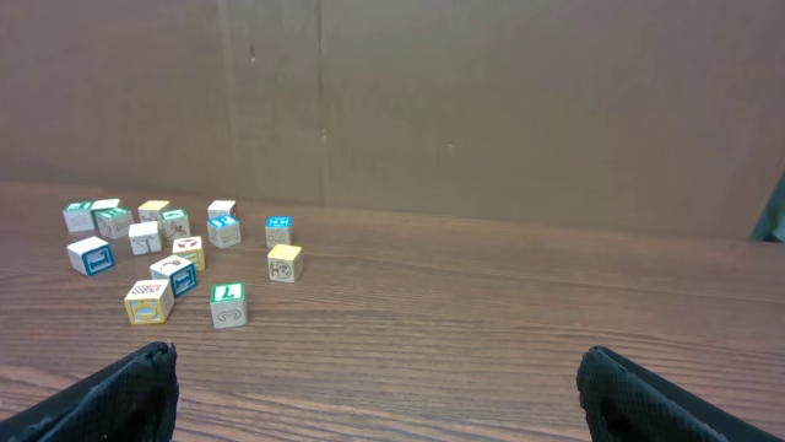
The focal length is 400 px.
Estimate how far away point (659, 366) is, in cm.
35.4
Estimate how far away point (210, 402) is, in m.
0.302
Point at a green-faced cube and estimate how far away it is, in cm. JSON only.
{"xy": [227, 300], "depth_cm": 36.7}
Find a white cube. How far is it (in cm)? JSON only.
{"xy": [142, 232], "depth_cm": 47.8}
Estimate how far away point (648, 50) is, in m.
0.506
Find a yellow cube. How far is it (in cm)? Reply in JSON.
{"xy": [187, 246], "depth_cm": 45.3}
